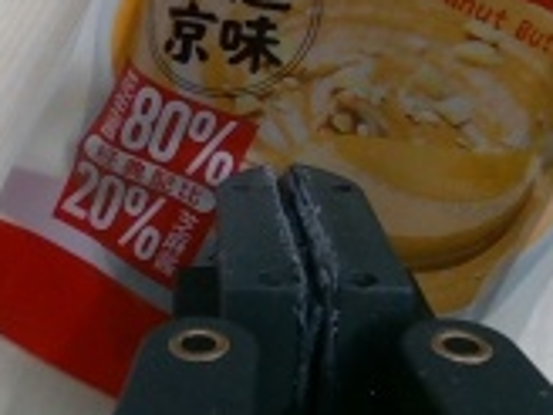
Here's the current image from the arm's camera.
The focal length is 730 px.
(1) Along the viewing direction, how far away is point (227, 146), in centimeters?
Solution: about 13.1 cm
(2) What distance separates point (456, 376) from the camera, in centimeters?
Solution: about 6.4 cm
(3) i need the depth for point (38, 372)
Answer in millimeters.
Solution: about 135 mm
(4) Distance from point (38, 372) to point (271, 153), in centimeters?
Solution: about 6.0 cm
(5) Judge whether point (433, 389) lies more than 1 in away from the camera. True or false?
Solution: true
